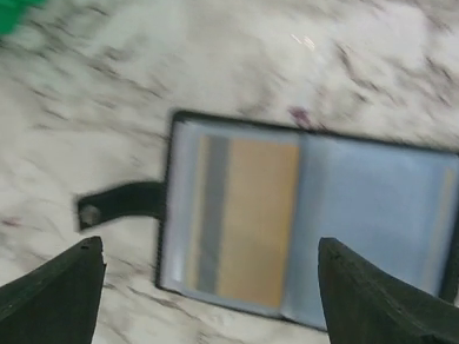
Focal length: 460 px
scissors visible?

No

How far must I translate sideways so my jaws align with the yellowish card located at (255,224)?

Should be 2.1 cm to the right.

